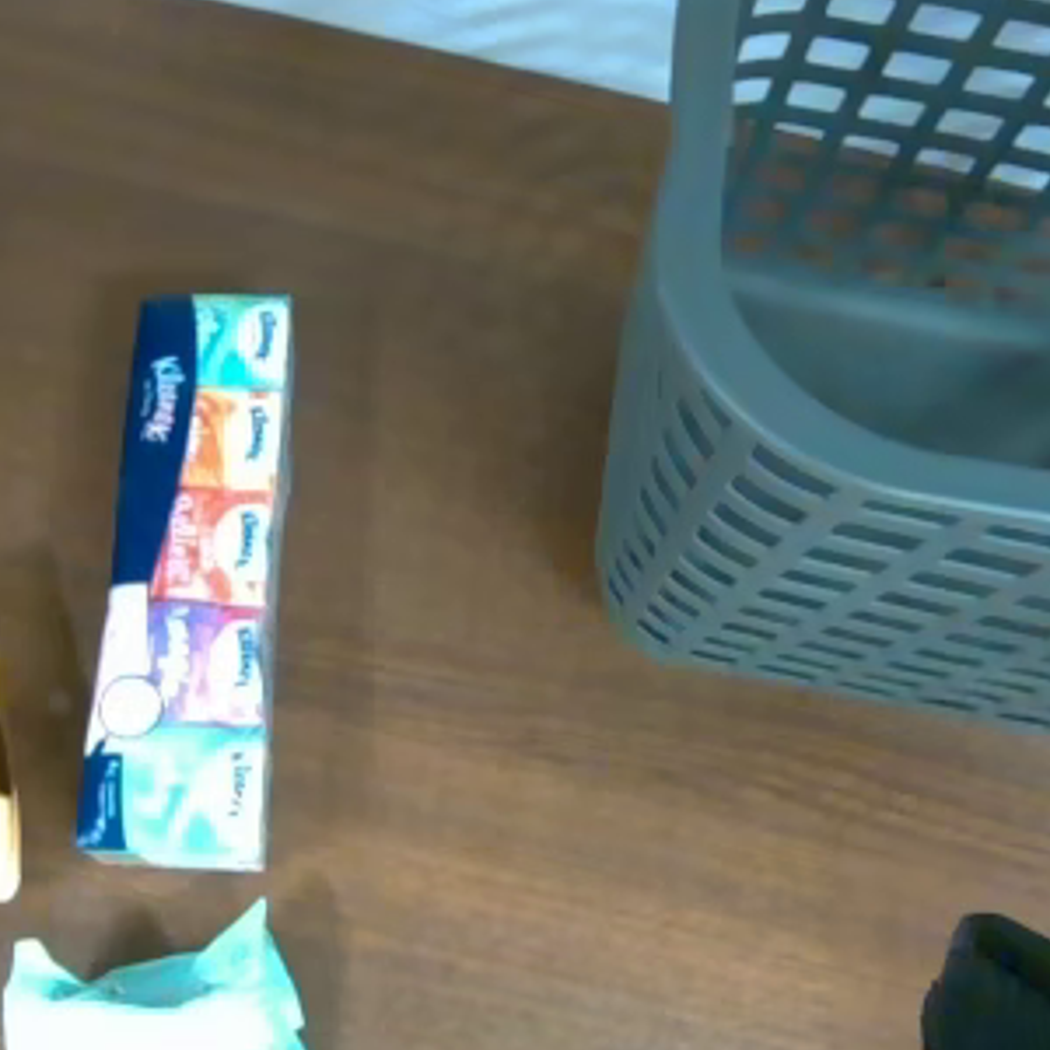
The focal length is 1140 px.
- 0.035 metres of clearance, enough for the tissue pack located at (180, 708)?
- no
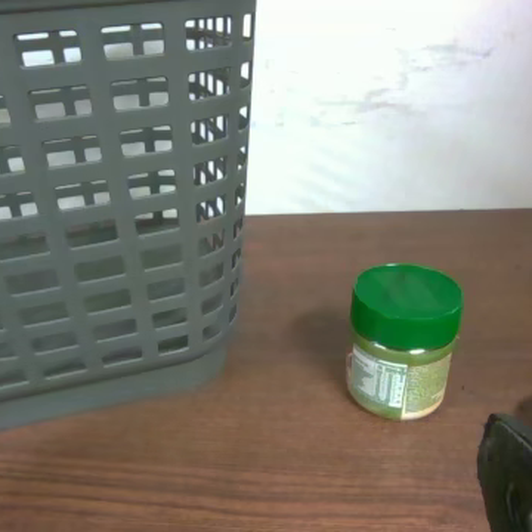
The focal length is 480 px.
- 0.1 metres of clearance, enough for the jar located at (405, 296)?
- yes
